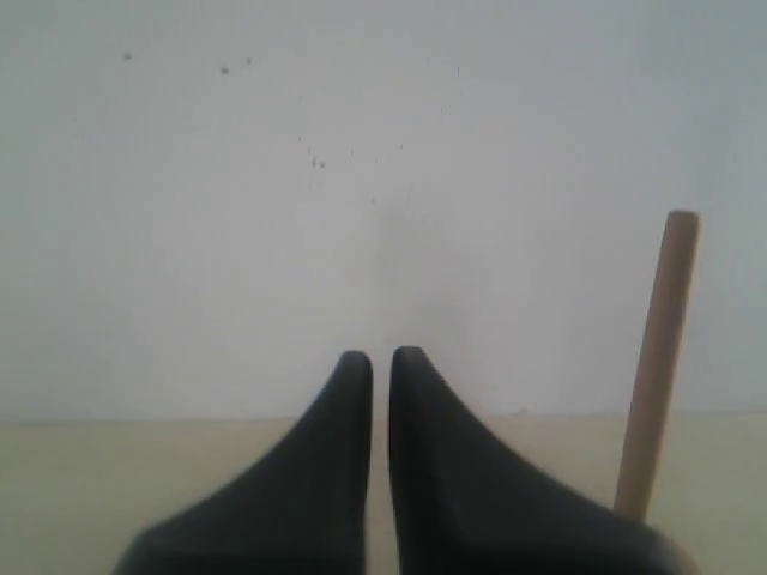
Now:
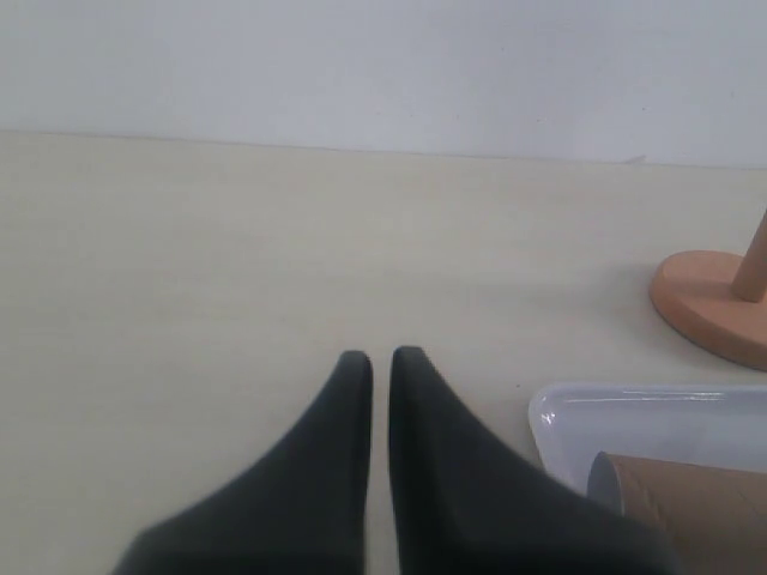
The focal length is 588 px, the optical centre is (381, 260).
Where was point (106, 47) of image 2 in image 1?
[20, 345]
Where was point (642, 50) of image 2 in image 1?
[503, 323]
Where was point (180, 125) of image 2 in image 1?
[86, 410]
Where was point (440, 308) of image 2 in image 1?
out of view
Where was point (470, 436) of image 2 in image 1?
on the gripper
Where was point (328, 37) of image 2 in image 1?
[235, 325]
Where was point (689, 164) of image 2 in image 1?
[561, 412]
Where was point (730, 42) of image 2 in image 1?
[571, 314]
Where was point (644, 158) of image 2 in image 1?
[522, 410]
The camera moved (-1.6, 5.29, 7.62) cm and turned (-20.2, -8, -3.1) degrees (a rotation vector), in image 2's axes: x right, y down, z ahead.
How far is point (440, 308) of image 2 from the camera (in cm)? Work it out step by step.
Match in image 1: out of view, so can't triangulate
Depth by eye ~ 44.4 cm
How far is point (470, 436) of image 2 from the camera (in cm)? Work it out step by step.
Match in image 1: it moves with the camera, so can't triangulate
Depth by eye ~ 8.2 cm
